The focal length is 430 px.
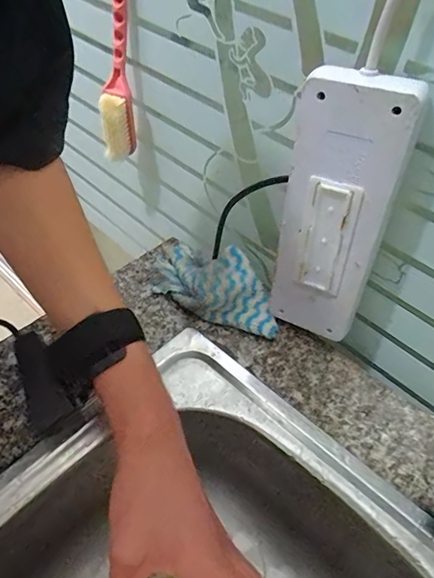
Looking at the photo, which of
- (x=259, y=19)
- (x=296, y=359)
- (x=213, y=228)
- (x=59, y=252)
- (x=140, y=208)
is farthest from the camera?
(x=140, y=208)

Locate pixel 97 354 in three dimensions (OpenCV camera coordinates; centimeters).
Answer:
(-7.9, 4.4, 28.3)

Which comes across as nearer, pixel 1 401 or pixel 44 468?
pixel 44 468

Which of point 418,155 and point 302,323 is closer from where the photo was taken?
point 418,155

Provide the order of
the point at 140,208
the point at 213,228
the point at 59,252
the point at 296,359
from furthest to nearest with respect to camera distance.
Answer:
the point at 140,208 > the point at 213,228 > the point at 296,359 > the point at 59,252

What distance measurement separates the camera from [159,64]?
1.416ft

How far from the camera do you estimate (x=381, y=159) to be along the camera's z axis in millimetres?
278

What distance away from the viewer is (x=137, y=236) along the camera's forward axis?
0.641 m

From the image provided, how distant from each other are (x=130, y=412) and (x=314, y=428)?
0.156 m

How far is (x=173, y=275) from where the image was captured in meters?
0.438

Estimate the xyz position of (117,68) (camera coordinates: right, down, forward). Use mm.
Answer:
(-104, -230, 444)

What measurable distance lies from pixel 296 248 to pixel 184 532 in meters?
0.219

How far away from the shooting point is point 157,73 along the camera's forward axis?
1.455 feet

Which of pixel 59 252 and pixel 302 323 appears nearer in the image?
pixel 59 252

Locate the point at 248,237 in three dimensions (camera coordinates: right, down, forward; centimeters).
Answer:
(3.5, -5.7, 47.2)

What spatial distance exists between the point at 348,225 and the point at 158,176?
0.297 m

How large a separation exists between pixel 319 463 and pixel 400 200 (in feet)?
0.697

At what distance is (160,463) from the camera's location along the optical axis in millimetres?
268

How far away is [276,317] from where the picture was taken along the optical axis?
41.3 cm

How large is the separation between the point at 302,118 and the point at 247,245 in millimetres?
201

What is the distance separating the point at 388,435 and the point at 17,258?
320mm

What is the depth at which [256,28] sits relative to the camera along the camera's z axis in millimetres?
333

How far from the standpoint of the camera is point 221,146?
42.8 cm
